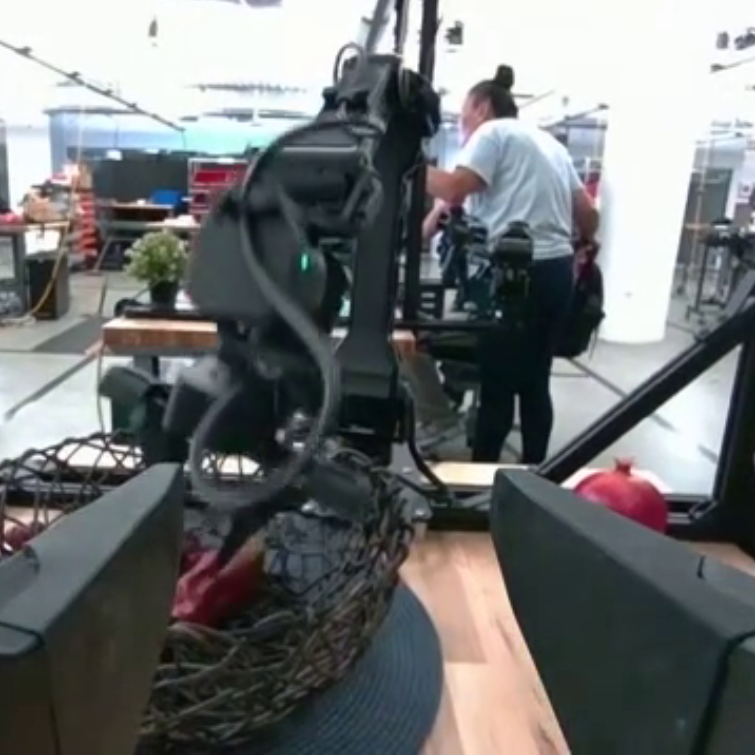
1. With x growing to the right, is centre_x minus the basket located at x=245, y=669's x greater than zero?
yes
2. Suppose the pepper located at x=216, y=589 gets nudged to the left in the picture; would it end up more centred?
no
